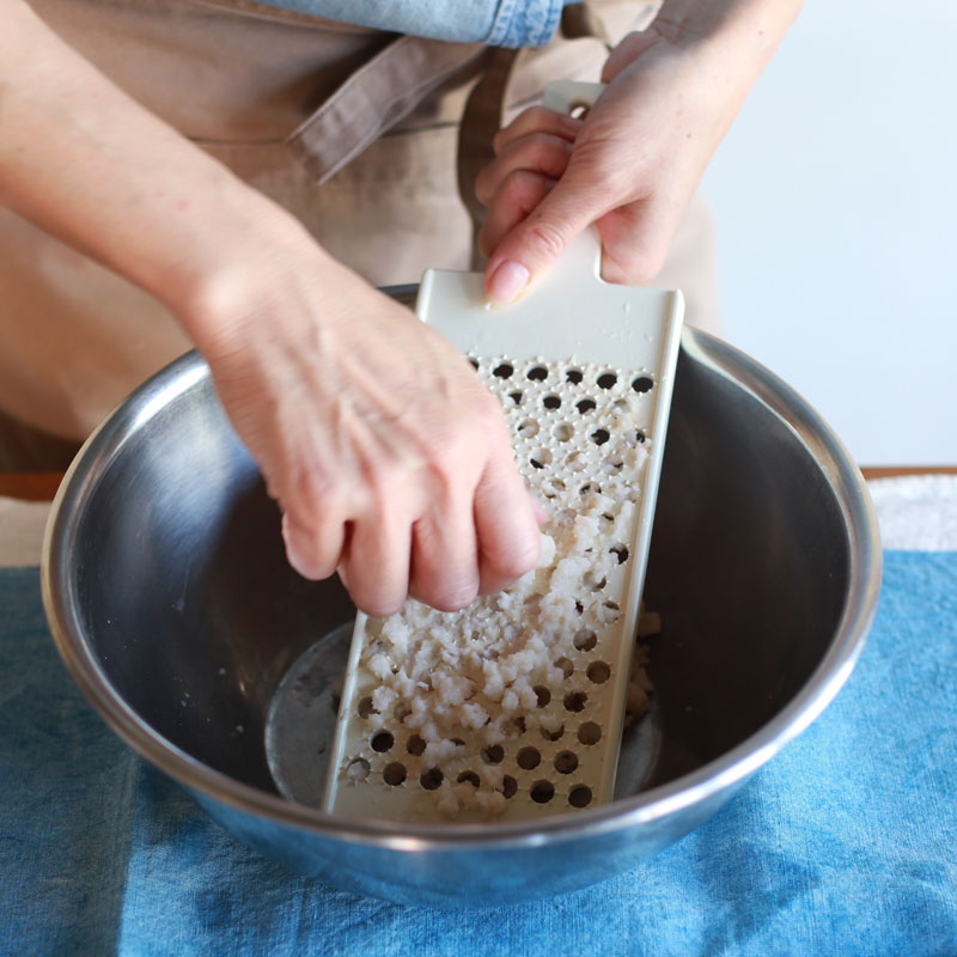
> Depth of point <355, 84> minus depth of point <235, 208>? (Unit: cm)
18.2cm
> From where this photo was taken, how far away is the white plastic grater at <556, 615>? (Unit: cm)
53.7cm
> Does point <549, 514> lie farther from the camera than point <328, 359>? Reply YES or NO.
YES
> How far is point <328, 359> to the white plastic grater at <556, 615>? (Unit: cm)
12.7cm
